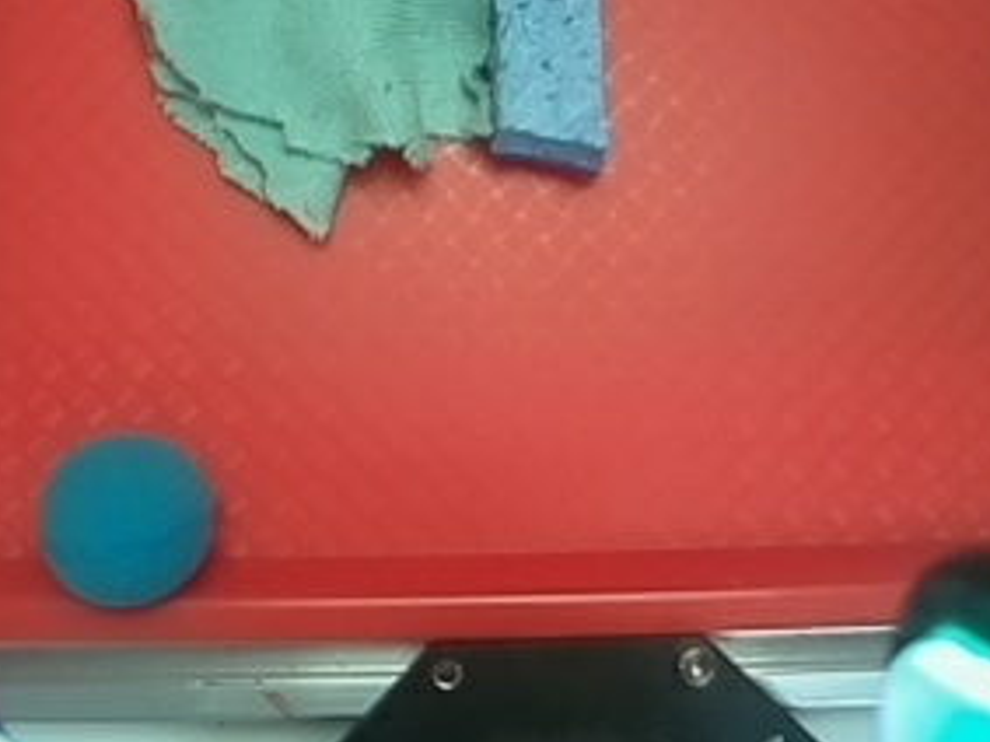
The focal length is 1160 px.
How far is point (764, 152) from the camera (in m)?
0.308
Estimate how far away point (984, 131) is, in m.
0.308
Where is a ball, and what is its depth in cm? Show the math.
Position in the image: (127, 523)
Endpoints: (40, 523), (215, 523)
Size in pixels = 215 − 40 = 175 px
Physical size ≈ 4.2 cm
Distance from the camera = focal length × physical size ÷ size in pixels = 1160 × 4.2 ÷ 175 = 27.8 cm
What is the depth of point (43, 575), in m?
0.292
